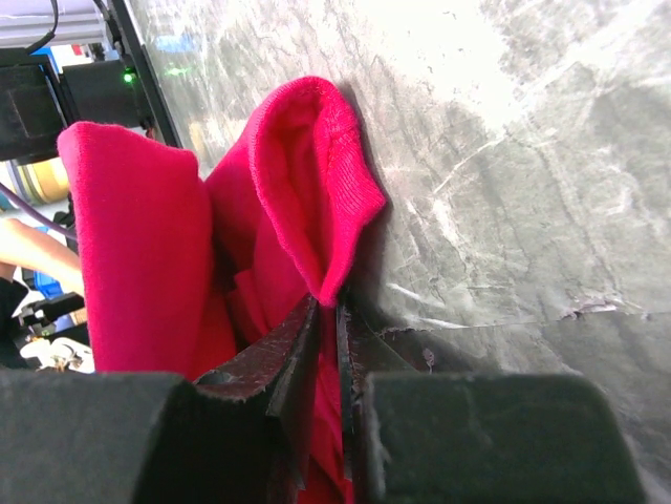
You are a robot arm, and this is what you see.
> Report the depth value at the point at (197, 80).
9.4 in, roughly.
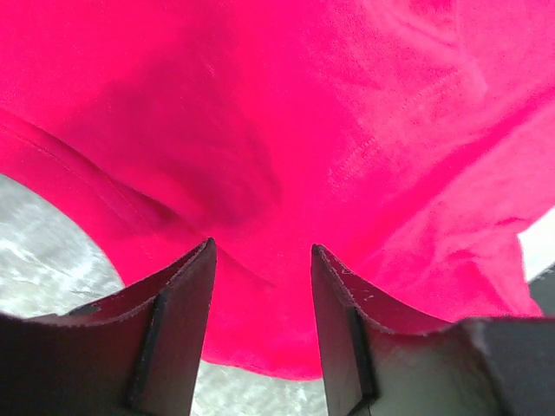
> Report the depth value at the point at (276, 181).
7.0 in, roughly.
